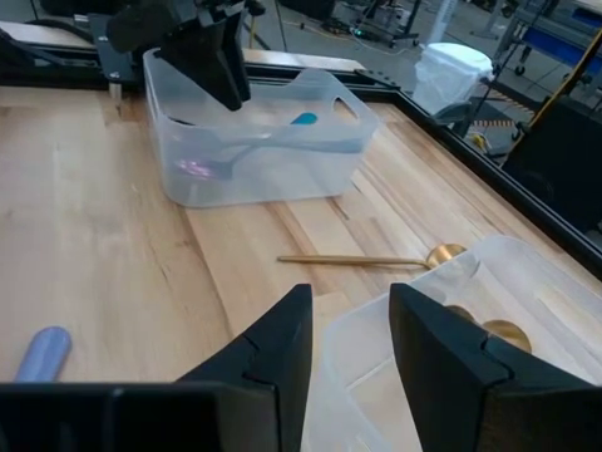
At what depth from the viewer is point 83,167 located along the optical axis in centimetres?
35.7

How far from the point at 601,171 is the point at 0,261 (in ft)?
7.97

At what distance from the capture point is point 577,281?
1.323ft

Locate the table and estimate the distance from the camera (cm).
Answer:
(256, 295), 29.3 cm

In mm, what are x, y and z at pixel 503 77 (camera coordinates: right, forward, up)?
(2104, 4118, 1541)

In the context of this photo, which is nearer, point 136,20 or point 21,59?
point 136,20

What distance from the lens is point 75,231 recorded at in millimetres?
299

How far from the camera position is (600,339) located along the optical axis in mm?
344

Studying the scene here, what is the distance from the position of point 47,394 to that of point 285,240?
0.31 metres

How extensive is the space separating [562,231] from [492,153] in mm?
2565

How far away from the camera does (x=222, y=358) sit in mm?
66

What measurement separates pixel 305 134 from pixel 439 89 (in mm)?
2033

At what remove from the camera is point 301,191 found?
1.283ft

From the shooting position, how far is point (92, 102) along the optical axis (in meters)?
0.44

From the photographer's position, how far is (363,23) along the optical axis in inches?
166.53

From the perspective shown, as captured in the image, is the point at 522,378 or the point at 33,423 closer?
the point at 33,423

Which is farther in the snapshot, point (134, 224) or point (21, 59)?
point (21, 59)

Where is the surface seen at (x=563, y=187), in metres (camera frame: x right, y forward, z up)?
(1.415, 2.117, 0.206)
